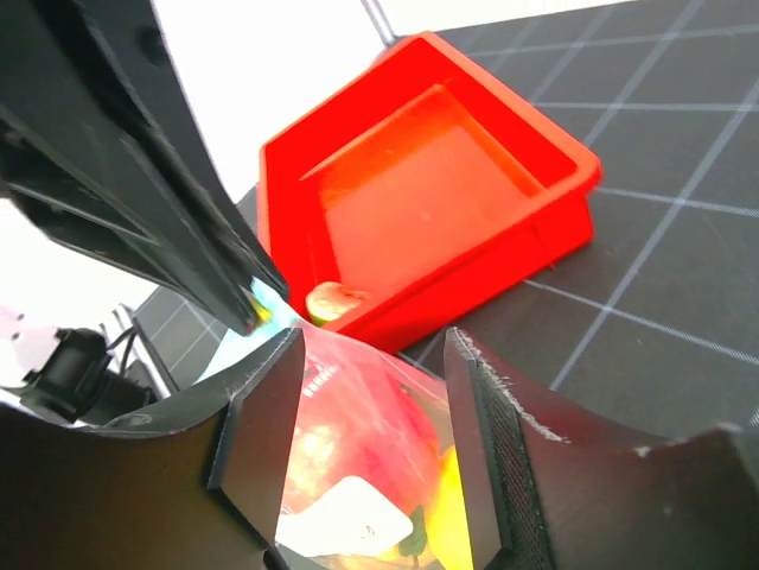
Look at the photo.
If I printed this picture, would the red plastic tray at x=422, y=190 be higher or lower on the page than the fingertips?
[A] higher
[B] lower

A

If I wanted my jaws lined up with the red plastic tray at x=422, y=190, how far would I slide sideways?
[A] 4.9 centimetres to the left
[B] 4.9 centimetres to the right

B

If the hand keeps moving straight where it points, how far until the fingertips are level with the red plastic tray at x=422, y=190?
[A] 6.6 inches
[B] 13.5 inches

B

